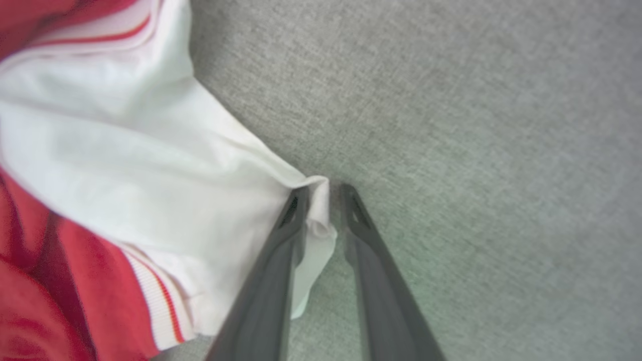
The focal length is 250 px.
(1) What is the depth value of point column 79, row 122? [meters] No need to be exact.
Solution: ~0.08 meters
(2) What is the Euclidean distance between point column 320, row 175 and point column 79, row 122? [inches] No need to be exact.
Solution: ~3 inches
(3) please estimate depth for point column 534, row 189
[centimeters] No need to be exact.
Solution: ~9 centimeters
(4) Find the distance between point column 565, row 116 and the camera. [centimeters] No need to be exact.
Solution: ~8 centimeters
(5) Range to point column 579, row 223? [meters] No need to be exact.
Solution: ~0.09 meters
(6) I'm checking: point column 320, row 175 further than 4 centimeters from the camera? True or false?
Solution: True
